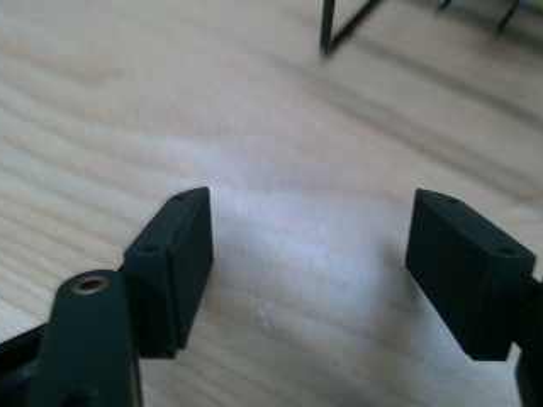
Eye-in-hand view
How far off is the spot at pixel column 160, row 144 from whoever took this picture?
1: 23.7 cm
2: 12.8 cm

2

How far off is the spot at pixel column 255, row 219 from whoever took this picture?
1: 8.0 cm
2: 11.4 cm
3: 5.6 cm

2

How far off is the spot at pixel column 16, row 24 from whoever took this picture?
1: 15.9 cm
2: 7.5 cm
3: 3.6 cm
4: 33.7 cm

1

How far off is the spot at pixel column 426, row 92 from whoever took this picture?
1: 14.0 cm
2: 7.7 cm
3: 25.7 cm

1

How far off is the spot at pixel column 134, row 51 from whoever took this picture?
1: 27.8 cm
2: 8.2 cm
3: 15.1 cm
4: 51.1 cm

3

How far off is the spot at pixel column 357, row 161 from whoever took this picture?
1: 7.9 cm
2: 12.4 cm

2

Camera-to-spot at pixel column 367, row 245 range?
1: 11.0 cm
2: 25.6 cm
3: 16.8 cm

1

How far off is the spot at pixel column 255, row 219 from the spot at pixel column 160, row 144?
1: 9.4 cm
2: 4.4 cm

2

